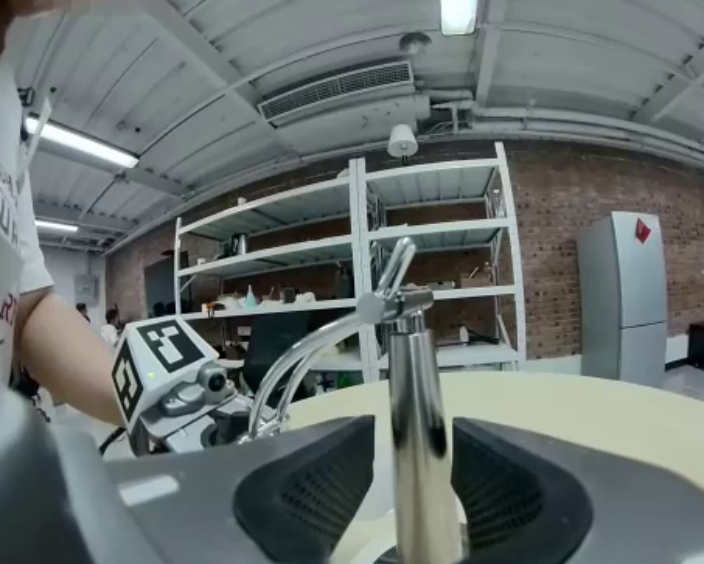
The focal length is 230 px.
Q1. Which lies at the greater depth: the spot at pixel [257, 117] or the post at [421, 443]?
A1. spot at pixel [257, 117]

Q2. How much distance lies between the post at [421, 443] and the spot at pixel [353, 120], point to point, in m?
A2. 2.260

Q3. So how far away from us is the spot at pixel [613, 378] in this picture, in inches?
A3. 36.6

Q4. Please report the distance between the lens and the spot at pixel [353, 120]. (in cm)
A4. 182.8

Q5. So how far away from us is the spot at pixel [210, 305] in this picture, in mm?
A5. 2040

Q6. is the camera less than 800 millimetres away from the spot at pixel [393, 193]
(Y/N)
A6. N

